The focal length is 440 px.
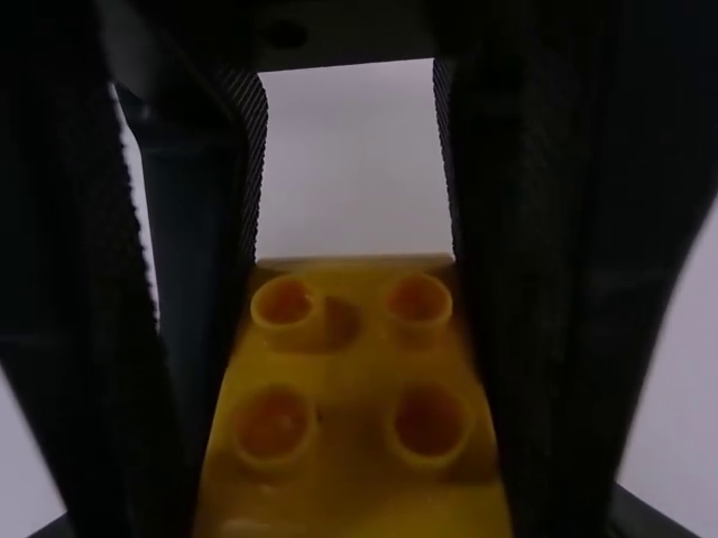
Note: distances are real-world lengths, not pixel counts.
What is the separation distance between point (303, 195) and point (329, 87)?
0.093 metres

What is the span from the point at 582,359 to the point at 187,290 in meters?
0.051

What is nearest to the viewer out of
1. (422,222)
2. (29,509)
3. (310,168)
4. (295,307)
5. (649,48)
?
(649,48)

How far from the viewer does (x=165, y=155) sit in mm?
72

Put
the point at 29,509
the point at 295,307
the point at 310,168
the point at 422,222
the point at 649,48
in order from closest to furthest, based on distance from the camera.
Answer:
the point at 649,48
the point at 295,307
the point at 29,509
the point at 422,222
the point at 310,168

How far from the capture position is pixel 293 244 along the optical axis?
155 millimetres

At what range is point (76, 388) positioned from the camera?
0.109 ft

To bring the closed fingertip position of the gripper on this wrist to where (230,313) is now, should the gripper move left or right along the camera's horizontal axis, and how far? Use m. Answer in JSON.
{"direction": "left", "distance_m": 0.019}

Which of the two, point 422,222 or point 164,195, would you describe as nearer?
point 164,195

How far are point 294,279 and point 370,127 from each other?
16.2 cm

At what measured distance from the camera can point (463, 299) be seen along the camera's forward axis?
63 mm

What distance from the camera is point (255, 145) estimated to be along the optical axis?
0.260 feet

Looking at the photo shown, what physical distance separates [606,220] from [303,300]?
0.134 feet

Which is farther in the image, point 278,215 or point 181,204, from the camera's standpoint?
point 278,215

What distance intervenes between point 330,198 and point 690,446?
0.133m

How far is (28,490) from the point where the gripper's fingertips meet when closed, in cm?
8.0

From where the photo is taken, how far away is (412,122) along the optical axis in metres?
0.208

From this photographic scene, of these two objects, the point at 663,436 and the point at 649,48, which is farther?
the point at 663,436

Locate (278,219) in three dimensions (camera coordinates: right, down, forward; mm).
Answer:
(-30, -21, 164)

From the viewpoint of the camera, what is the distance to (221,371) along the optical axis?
6.1 cm

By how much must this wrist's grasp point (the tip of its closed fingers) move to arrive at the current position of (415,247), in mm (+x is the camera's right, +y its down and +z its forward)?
(18, -44, 57)

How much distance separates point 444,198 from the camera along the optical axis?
169mm

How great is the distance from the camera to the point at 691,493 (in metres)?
0.097

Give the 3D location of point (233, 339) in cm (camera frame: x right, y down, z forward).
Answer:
(-1.8, 0.9, 6.2)

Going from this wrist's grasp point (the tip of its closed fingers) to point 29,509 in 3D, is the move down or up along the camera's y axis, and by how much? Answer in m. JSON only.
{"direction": "down", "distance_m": 0.019}

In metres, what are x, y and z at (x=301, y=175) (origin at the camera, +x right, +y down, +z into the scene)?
(-0.025, -0.041, 0.183)

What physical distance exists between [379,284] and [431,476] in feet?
0.085
